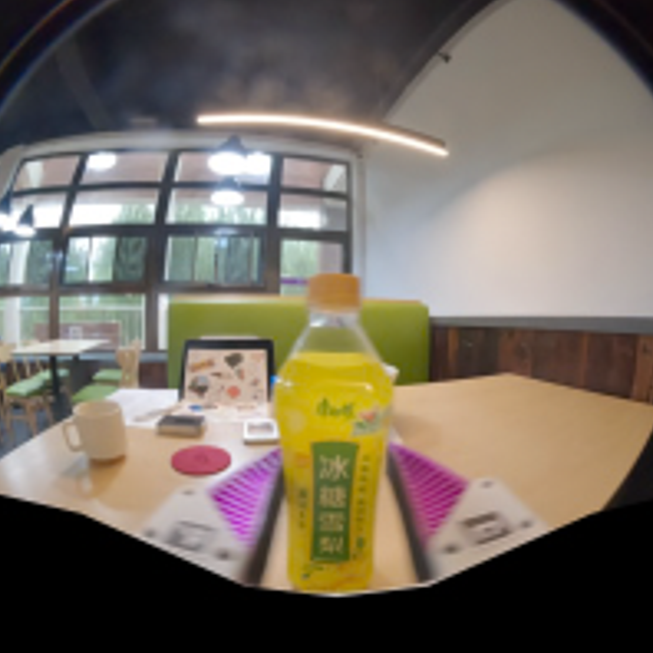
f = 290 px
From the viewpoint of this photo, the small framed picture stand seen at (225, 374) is 0.7 m away.
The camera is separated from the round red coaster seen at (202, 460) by 0.3 m.
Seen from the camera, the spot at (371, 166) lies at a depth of 2.9 m.
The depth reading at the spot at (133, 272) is 2.6 m.
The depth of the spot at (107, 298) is 2.5 m.
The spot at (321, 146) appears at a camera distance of 3.1 m.
